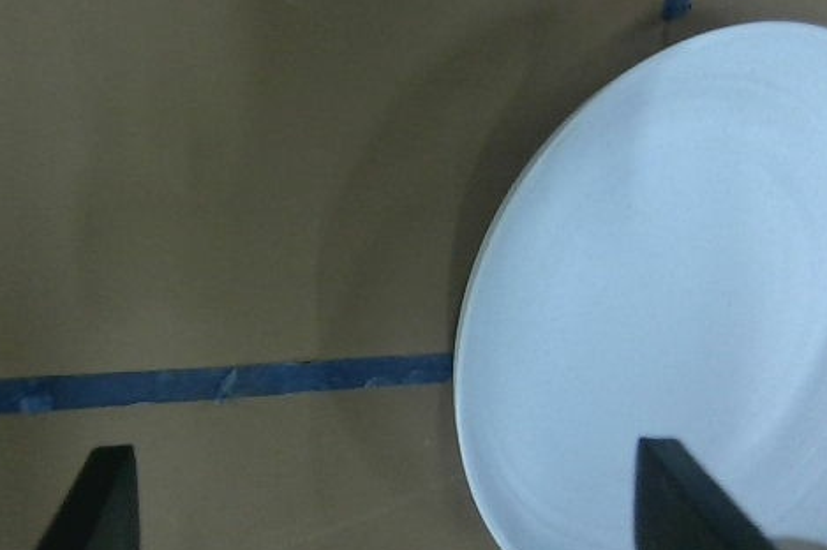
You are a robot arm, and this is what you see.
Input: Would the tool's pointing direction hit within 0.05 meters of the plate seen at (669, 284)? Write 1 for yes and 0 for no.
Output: 0
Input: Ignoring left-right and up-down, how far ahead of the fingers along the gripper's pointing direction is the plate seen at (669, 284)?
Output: around 11.7 centimeters
